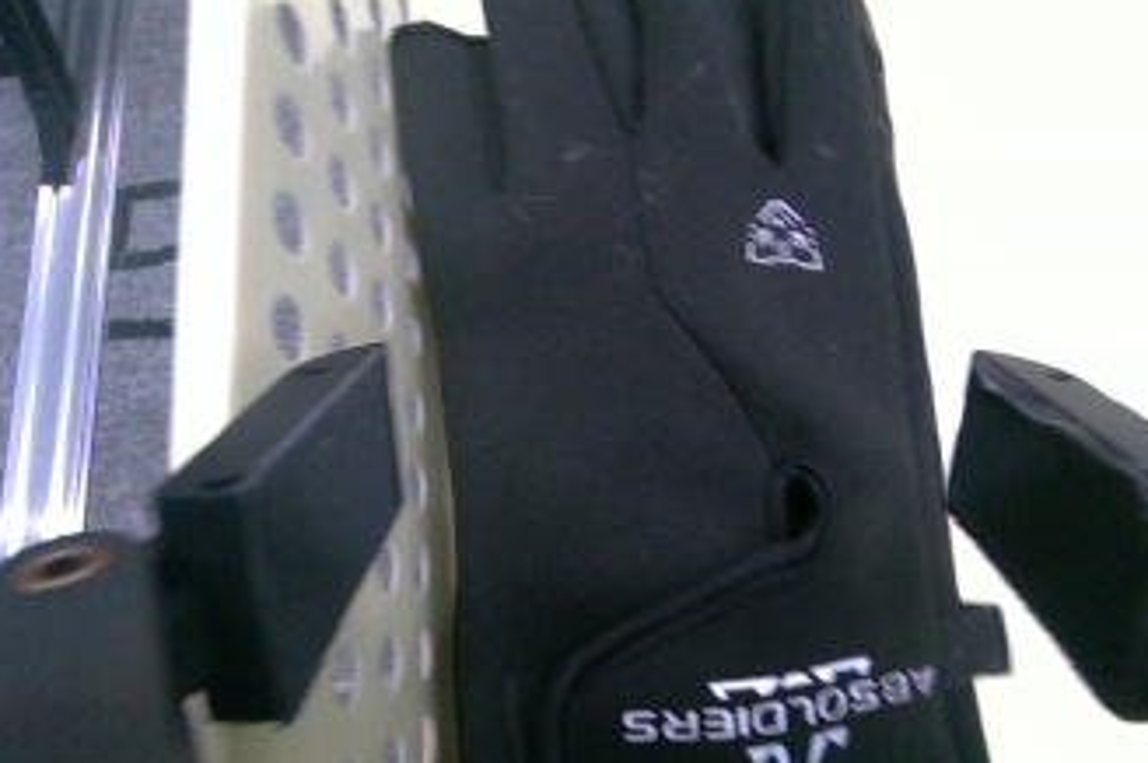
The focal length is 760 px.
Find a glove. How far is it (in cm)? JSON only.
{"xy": [726, 649], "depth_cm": 11.6}
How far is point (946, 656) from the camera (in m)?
0.128
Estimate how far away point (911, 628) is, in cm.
12.4
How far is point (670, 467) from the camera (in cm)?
12.4
